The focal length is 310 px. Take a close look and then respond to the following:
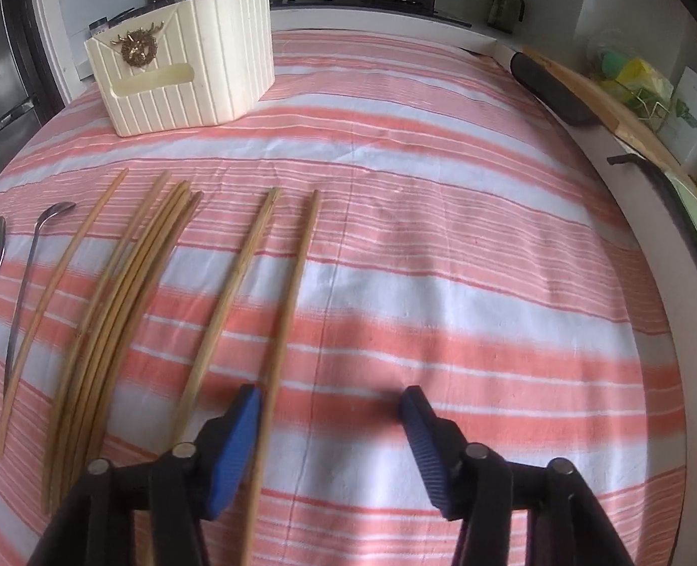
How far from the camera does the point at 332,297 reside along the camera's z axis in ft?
0.47

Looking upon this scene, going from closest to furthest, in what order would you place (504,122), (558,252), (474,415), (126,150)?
(474,415) → (558,252) → (126,150) → (504,122)

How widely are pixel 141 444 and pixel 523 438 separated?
6.74 inches

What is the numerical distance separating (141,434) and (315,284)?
0.11 meters

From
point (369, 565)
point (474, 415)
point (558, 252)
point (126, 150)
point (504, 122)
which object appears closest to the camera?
point (369, 565)

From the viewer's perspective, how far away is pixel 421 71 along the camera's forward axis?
33.0 cm

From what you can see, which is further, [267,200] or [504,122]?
[504,122]

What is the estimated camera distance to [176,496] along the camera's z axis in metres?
0.05

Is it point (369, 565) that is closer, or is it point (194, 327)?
point (369, 565)

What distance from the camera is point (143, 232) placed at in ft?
0.51

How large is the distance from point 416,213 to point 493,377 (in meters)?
0.10

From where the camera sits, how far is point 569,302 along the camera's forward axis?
152 mm

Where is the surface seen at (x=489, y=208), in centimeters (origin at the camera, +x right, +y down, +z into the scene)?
(9.4, -5.1, 18.7)

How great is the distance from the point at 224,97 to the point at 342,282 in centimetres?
19.7

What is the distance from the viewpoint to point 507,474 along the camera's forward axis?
0.195 ft

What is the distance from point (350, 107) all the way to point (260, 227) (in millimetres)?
159

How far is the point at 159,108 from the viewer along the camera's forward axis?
20.8 cm

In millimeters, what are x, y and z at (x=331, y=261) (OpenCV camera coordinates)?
(-8, -11, 155)

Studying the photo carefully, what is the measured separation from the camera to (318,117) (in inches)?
9.20

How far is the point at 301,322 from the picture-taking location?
0.14 m

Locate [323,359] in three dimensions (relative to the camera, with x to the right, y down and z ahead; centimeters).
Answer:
(-1.1, 3.2, 12.7)

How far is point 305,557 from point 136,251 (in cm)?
17.8

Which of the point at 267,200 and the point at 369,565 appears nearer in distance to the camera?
the point at 369,565
